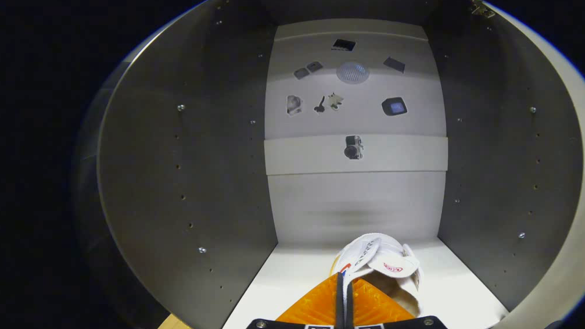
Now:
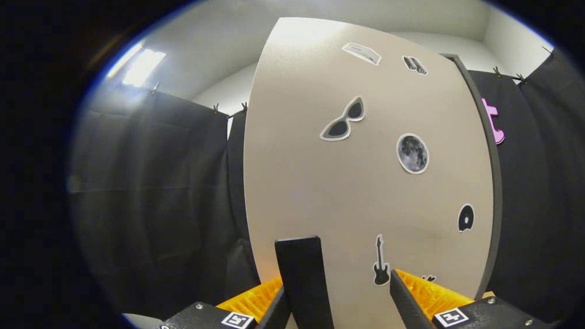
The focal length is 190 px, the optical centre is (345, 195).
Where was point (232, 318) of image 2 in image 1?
moved
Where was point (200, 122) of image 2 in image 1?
out of view
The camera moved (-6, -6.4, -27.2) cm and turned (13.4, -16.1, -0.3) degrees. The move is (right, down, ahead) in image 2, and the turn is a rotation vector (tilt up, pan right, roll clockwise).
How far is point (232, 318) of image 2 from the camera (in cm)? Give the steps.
In image 1: it moved, so can't triangulate
Depth by eye ≈ 6.2 cm
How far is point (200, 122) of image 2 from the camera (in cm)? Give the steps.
In image 1: out of view, so can't triangulate
Depth by eye ≈ 85.5 cm
